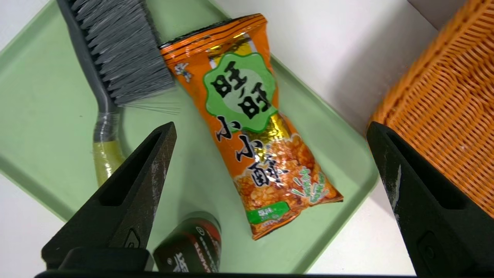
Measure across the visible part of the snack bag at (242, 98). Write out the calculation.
Real span ≈ 20.2 cm
Endpoints: (209, 26), (296, 216)
Span in the image = √((296 - 209)² + (216 - 26)²) = 209 px
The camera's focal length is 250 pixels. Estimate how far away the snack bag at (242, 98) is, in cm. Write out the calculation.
Distance = focal length · real span / span in the image = 250 · 20.2 / 209 = 24.2 cm
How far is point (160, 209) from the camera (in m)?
0.266
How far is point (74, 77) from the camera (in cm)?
25.8
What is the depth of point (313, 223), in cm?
28.4
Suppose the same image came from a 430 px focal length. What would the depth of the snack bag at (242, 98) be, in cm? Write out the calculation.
Distance = focal length · real span / span in the image = 430 · 20.2 / 209 = 41.6 cm
